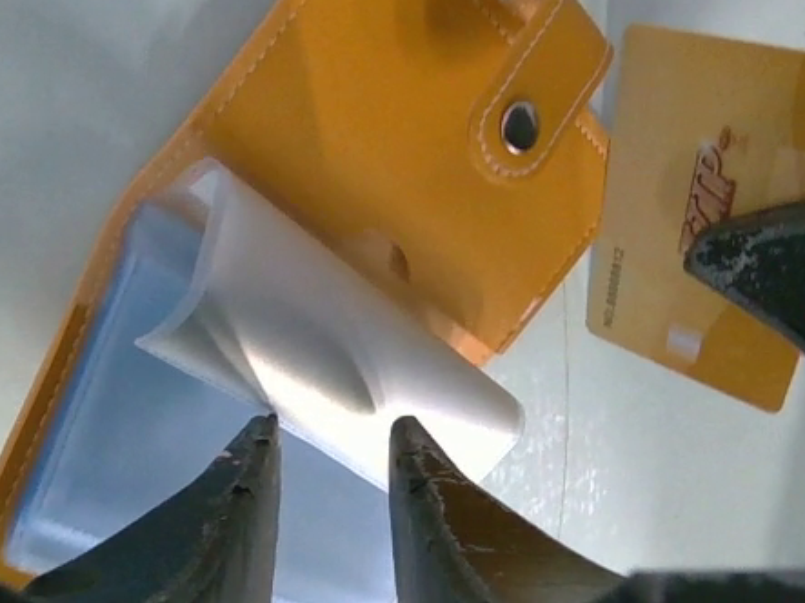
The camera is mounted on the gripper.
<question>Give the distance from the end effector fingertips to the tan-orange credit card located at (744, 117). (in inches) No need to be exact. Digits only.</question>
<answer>4</answer>
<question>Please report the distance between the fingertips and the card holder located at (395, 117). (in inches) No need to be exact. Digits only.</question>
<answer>3</answer>
